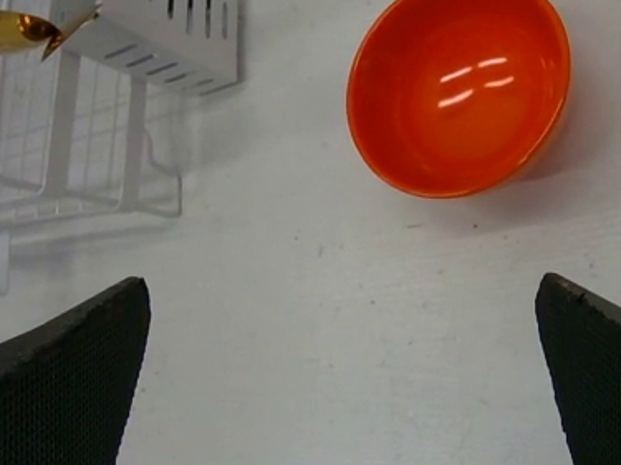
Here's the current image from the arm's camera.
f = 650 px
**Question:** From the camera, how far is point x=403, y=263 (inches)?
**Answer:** ~14.1 in.

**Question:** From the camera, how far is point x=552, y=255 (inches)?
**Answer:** ~12.3 in.

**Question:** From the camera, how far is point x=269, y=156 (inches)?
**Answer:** ~16.7 in.

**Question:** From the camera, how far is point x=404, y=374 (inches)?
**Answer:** ~13.7 in.

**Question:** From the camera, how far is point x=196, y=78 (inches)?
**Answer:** ~17.0 in.

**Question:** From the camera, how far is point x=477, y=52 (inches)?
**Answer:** ~12.6 in.

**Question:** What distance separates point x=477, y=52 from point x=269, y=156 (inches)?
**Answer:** ~6.2 in.

